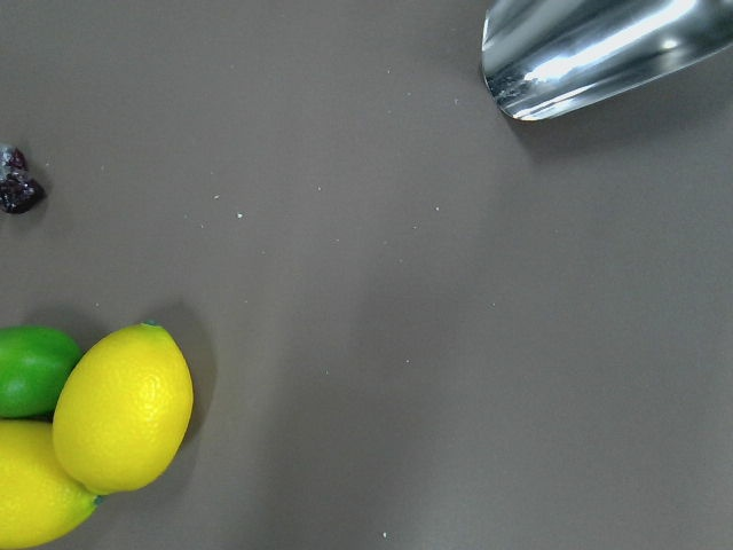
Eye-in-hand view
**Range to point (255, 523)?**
30.7cm

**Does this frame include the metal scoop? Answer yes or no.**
Yes

